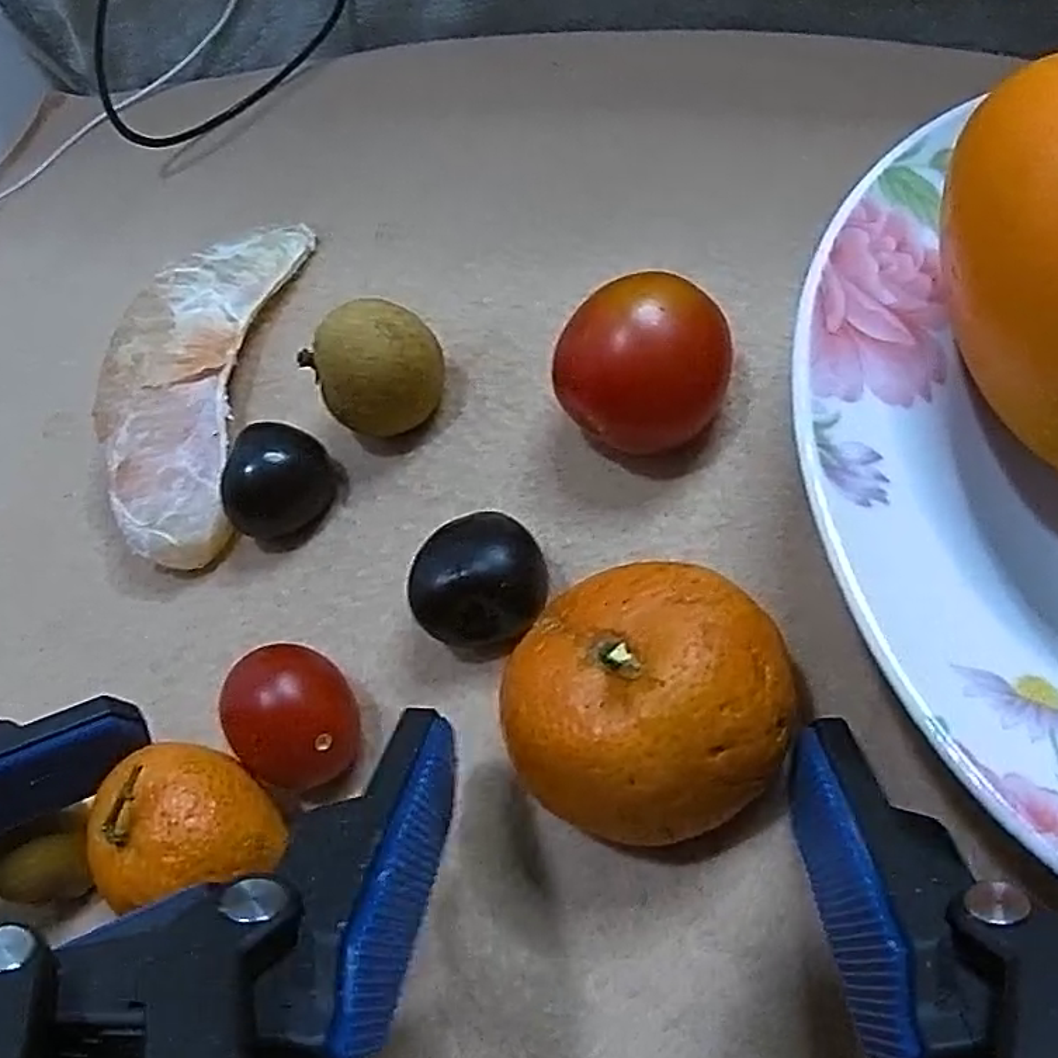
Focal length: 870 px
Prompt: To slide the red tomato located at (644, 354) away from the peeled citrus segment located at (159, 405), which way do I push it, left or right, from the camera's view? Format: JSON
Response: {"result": "right"}

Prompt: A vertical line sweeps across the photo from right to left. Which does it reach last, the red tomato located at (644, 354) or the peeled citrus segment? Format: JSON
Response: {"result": "the peeled citrus segment"}

